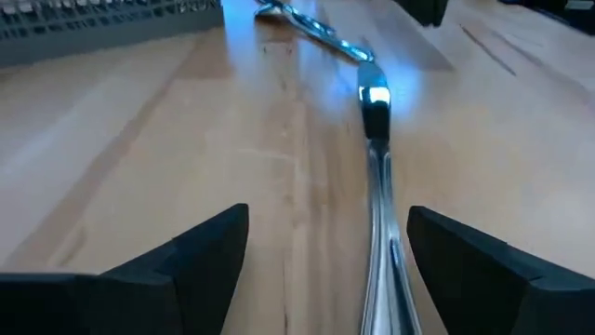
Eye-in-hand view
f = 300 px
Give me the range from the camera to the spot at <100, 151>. around 16.6 centimeters
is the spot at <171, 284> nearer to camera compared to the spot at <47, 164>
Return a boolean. true
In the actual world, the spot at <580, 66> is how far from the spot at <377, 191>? around 26.7 centimeters
